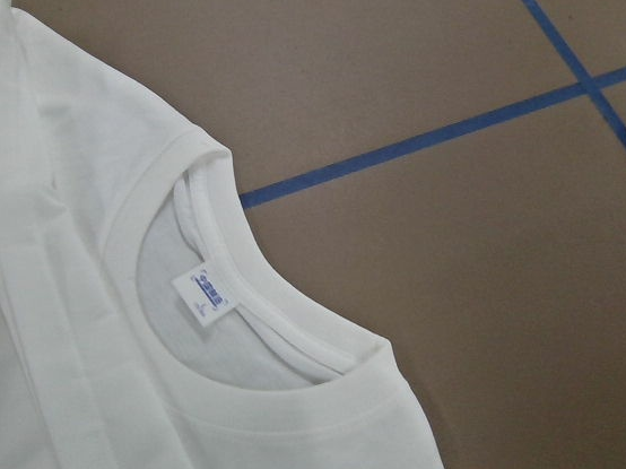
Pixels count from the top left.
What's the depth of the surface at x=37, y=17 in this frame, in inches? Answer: ~14.1 inches.
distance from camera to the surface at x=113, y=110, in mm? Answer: ~331 millimetres.
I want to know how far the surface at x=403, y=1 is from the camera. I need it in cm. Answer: ~37.8 centimetres.
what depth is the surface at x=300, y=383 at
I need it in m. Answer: ~0.273 metres.
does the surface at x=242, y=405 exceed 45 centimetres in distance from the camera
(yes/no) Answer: No.
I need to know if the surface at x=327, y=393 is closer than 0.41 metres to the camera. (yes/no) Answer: Yes.
